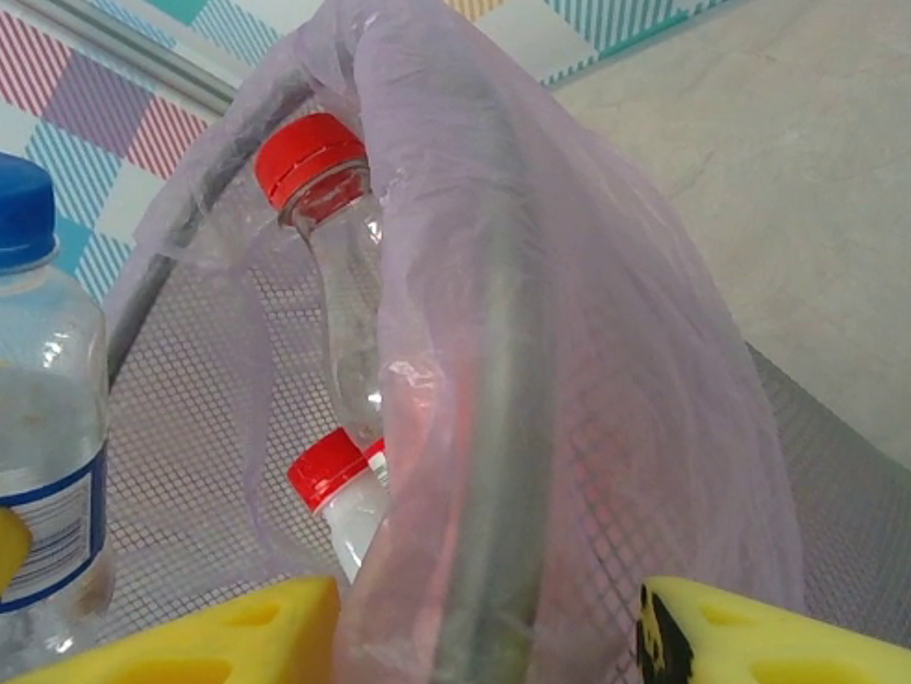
[request] To wedge a folded napkin into the gap between the bottle near (2, 406) and the red cap near (311, 143), which side of the red cap near (311, 143) should it go against, from the camera's view: left or right?
[reply] left
[request] Which way, right or left, should the view swing so the shot moves off the bottle near (2, 406) and onto the red cap near (311, 143)?
[reply] right
[request] If a level laser beam moves upward across the image from its bottom, which of the red cap near (311, 143) or the bottle near (2, 406) does it cross first?
[reply] the bottle
